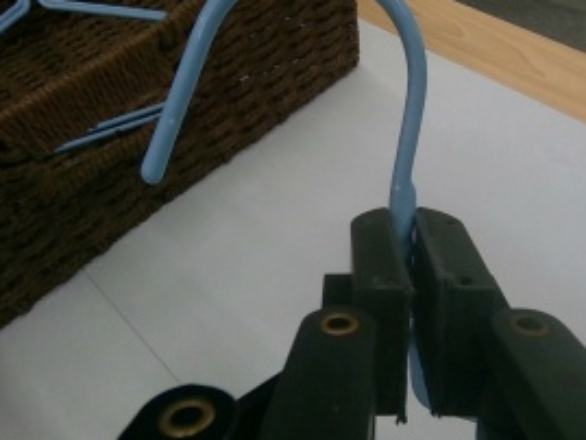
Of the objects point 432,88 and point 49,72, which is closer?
point 432,88

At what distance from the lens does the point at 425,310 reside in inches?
3.23

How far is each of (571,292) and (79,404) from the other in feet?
0.883

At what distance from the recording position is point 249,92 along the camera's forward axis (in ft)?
1.046

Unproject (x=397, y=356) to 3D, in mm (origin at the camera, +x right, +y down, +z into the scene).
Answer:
(17, 22, 76)

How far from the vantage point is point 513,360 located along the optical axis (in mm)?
61

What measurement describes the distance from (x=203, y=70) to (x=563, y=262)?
0.234 meters

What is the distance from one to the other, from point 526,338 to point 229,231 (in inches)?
9.95

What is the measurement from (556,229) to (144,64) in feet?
0.808

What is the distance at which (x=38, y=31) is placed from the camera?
0.455m

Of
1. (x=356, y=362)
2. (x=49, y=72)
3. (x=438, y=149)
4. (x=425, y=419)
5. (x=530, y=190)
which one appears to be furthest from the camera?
(x=49, y=72)

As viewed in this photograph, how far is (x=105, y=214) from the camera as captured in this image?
0.298m

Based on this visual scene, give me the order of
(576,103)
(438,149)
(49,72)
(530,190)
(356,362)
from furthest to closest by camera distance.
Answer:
1. (49,72)
2. (576,103)
3. (438,149)
4. (530,190)
5. (356,362)

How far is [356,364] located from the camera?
0.202 ft

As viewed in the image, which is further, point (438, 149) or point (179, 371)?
point (438, 149)

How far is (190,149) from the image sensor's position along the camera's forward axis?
31.3cm

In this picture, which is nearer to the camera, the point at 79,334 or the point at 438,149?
the point at 79,334

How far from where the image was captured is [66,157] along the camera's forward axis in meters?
0.255

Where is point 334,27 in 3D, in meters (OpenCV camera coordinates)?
(0.030, -0.135, 0.333)

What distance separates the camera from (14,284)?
283 mm

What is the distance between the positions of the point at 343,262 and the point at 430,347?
0.199 m

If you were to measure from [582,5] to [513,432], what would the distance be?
5.616ft

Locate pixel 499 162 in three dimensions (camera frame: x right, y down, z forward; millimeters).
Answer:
(137, -38, 298)
